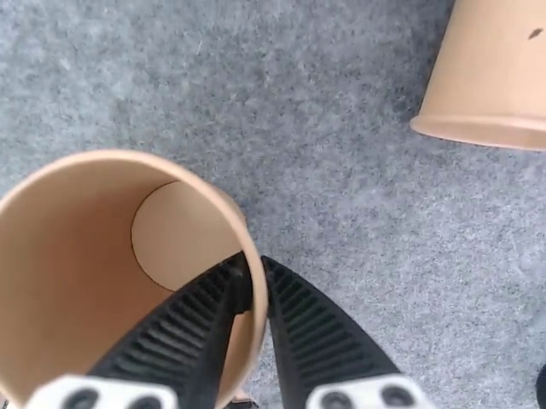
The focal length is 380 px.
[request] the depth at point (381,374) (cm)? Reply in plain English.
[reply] Relative to the camera, point (381,374) sits at a depth of 8.3 cm.
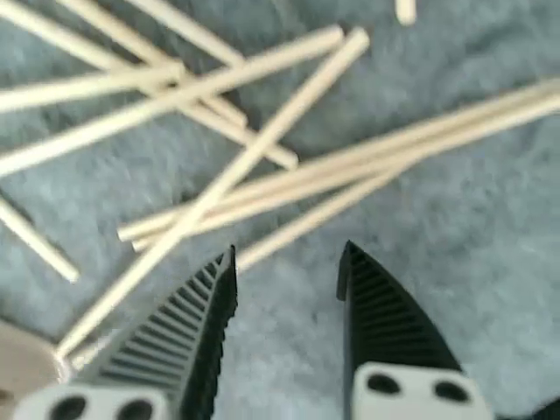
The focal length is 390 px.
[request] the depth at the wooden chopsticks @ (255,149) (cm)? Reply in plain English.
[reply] Relative to the camera, the wooden chopsticks @ (255,149) sits at a depth of 16.2 cm.
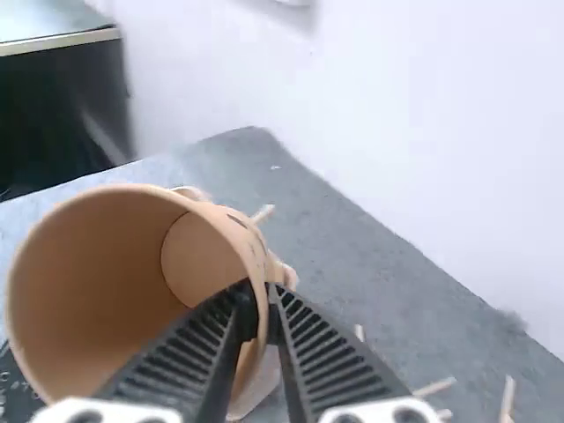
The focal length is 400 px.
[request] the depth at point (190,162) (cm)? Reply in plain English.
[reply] Relative to the camera, point (190,162) sits at a depth of 65.5 cm.
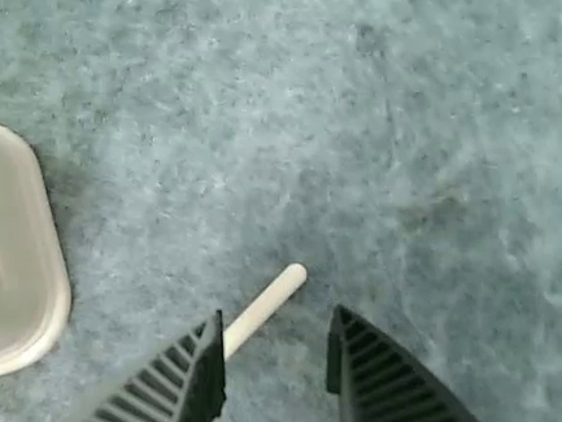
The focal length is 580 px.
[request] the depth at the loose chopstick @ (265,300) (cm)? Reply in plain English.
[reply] Relative to the camera, the loose chopstick @ (265,300) sits at a depth of 14.8 cm.
